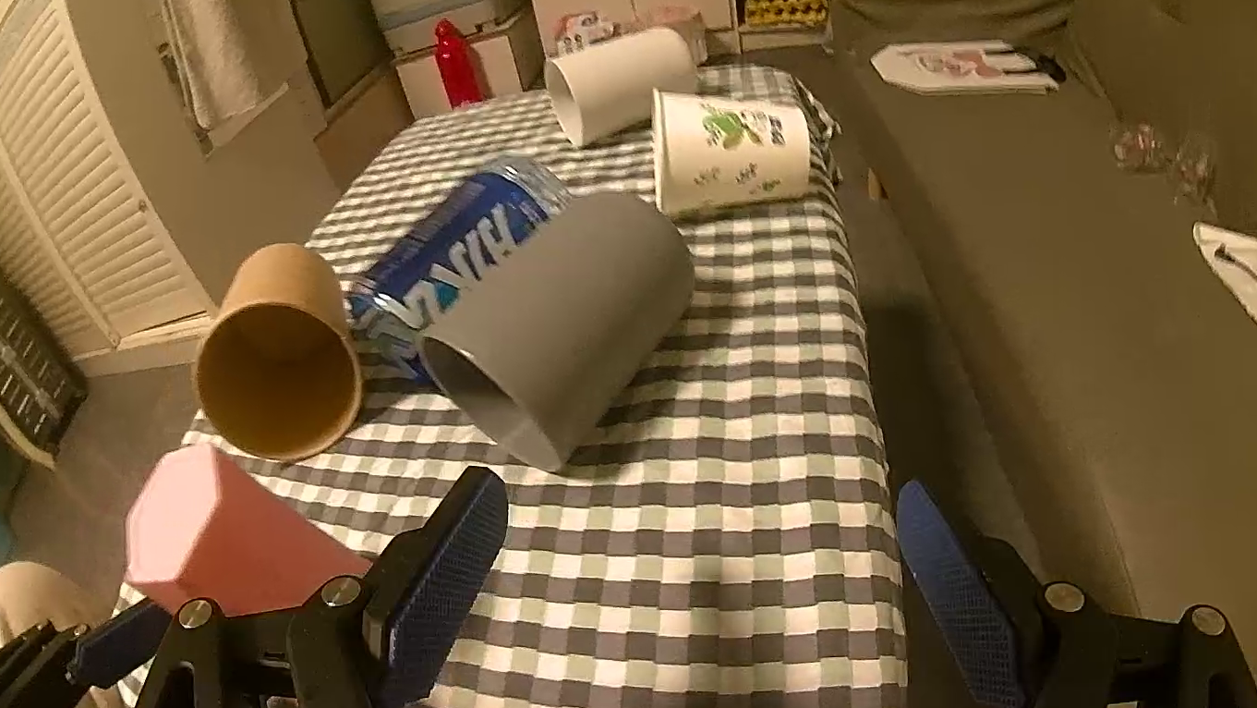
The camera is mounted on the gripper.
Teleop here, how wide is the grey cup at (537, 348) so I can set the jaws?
64 mm
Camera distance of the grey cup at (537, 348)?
180 mm from the camera.
